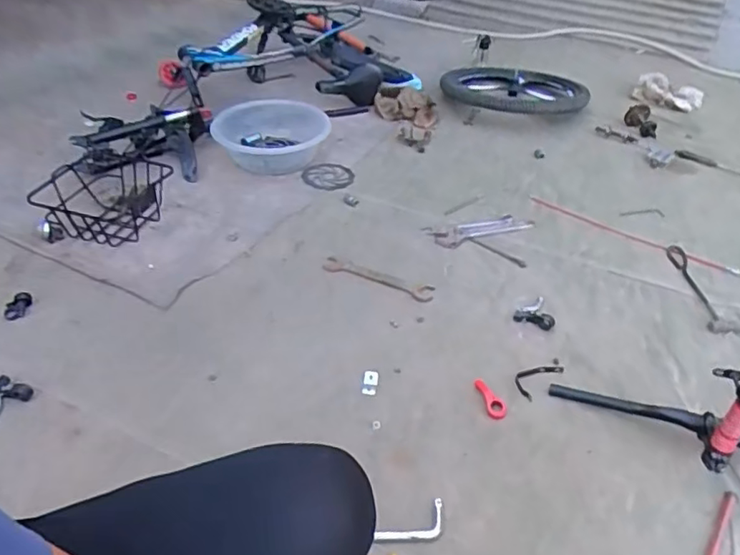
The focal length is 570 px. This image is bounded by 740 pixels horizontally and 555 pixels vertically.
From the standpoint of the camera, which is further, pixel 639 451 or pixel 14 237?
pixel 14 237

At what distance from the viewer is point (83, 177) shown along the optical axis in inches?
62.26

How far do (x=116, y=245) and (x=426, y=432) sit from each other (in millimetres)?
896

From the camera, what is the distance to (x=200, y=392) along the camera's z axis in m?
1.045

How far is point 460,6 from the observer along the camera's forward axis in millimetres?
2438

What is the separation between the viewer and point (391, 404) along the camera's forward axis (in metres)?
1.043

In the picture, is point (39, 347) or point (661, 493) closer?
point (661, 493)

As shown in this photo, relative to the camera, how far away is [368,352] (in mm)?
1134

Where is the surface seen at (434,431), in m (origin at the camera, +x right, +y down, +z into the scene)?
(0.113, 0.268, 0.992)

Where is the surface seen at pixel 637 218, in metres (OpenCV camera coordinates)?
(0.689, -0.152, 1.465)

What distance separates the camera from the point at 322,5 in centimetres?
245.9

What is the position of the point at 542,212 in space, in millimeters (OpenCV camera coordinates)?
(450, -170, 1485)

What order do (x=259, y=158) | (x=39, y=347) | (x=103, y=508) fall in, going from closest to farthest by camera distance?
(x=103, y=508)
(x=39, y=347)
(x=259, y=158)

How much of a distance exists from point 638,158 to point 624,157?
0.047 m

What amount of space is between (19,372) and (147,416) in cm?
28.1

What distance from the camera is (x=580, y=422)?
1006 millimetres

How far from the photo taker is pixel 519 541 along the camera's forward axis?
0.854 m

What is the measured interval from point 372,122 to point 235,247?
2.275ft

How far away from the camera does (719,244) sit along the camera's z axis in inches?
55.02

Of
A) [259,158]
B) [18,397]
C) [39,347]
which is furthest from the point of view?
[259,158]

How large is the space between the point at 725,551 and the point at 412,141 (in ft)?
4.190

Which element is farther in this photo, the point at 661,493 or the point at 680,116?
the point at 680,116

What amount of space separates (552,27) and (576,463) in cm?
173.5
